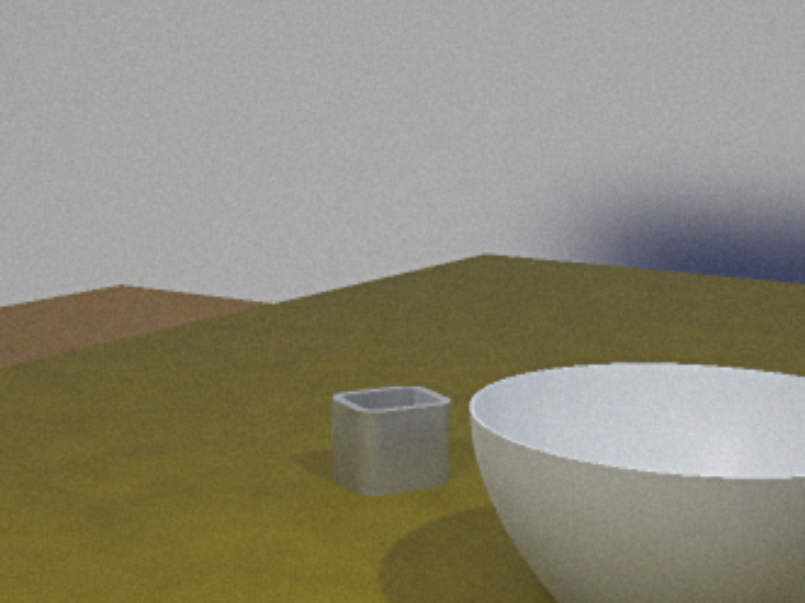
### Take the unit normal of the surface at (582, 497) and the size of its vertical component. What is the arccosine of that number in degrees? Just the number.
78

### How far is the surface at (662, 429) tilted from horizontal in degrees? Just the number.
70

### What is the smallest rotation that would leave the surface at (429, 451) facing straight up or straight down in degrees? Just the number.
90

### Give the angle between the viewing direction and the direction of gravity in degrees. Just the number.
80

